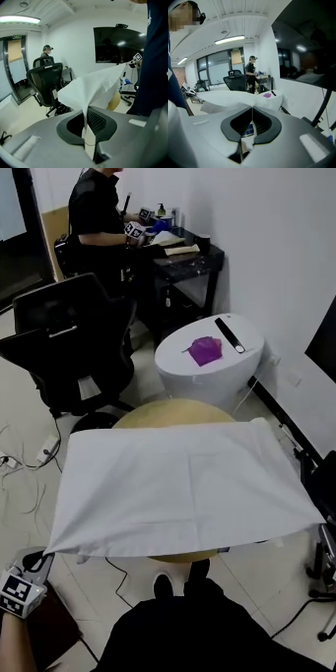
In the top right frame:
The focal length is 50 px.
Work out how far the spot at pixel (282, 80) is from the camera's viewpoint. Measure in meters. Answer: 1.075m.
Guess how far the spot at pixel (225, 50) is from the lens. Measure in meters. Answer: 2.498m.
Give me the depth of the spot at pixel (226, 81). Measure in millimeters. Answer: 1020mm.
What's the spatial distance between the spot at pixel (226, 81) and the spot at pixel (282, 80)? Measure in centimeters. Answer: 130.4cm.
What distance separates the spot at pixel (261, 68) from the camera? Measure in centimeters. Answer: 242.0cm.
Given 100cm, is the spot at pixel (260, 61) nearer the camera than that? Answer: No.
